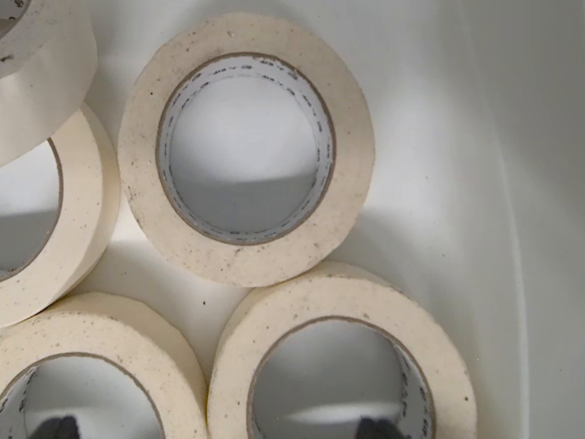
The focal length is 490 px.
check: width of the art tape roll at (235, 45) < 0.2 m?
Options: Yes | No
Yes
